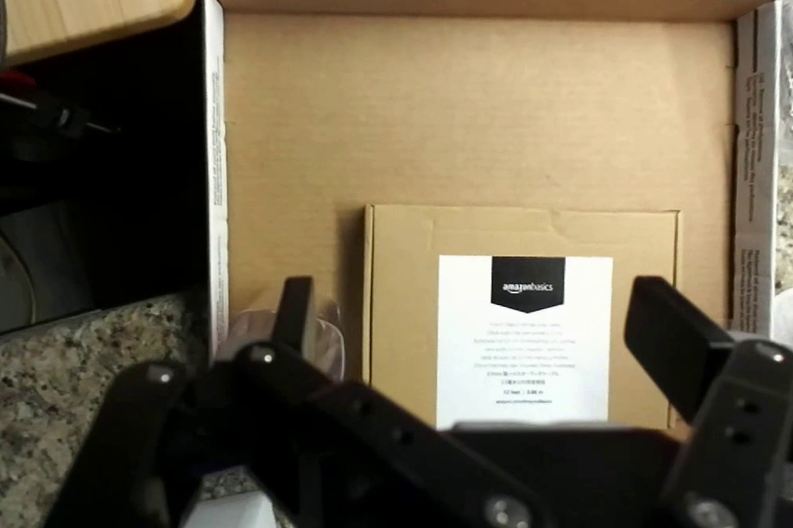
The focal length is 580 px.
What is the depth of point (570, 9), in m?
0.422
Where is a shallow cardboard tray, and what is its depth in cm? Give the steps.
Pixel: (490, 101)
Edges: (209, 178), (774, 189)
Span in pixels = √((774 - 209)² + (189 - 178)²) = 565 px
Real span ≈ 40.6 cm
Distance from the camera = focal length × real span / span in pixels = 580 × 40.6 / 565 = 41.7 cm
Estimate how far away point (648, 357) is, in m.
0.149
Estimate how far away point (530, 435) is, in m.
0.095
